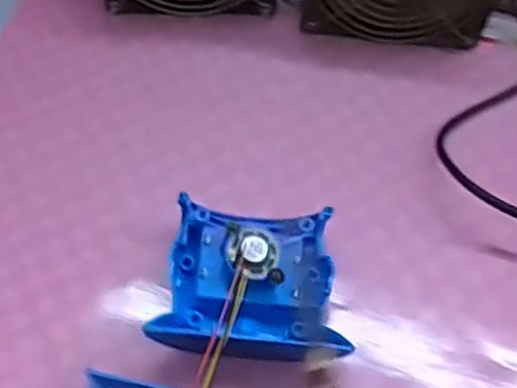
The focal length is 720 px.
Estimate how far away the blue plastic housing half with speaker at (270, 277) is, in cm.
36.8
